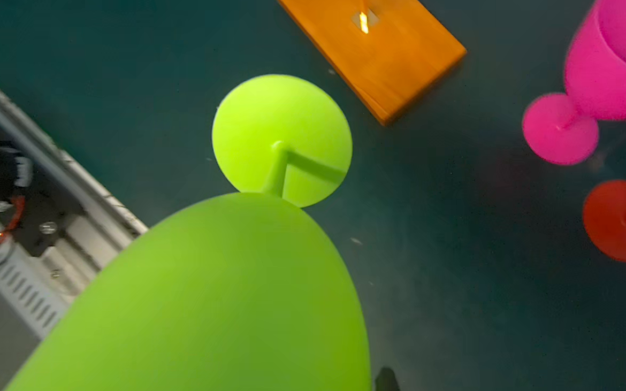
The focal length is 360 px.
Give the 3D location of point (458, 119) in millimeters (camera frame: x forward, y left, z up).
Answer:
(379, -163, 79)

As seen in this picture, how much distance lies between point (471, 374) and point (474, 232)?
12.6 cm

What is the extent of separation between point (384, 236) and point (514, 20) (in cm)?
28.1

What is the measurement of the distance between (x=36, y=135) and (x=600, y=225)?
657mm

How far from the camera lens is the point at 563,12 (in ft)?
1.24

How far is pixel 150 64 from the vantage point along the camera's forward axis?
0.49 m

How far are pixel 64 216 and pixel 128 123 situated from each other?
121 mm

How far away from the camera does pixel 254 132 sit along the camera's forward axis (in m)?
0.15

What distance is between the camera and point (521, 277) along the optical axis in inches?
13.07

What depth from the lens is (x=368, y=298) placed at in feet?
1.19

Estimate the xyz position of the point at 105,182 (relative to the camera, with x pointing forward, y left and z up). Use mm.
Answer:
(463, 238, 16)

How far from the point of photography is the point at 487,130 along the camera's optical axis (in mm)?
369

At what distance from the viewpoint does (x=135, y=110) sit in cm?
47.5

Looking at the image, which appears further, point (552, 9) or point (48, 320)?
point (48, 320)

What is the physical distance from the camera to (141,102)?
1.563 ft

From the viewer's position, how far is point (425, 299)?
0.35m

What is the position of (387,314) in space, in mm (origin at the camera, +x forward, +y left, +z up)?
(355, -77, -110)

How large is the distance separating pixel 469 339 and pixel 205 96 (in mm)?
391

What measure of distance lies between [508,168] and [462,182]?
50 mm

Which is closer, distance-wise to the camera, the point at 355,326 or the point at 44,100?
the point at 355,326

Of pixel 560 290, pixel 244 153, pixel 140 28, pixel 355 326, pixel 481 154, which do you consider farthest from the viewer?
pixel 140 28

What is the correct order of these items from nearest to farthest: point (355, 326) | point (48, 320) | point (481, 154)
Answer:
point (355, 326)
point (481, 154)
point (48, 320)

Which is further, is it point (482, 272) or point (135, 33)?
point (135, 33)
